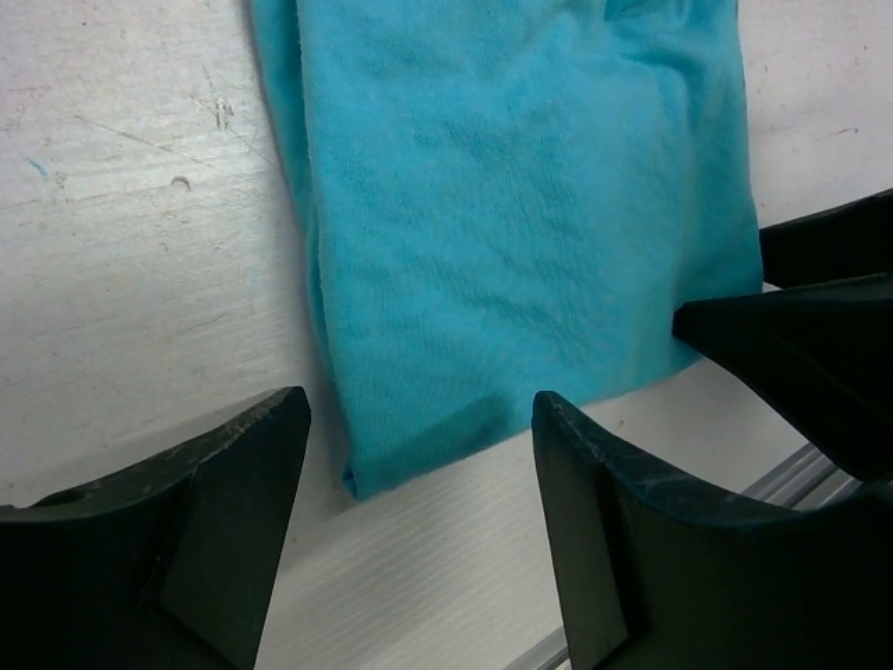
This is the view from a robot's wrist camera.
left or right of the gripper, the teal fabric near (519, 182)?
Right.
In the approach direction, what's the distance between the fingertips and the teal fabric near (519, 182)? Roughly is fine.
5 centimeters.
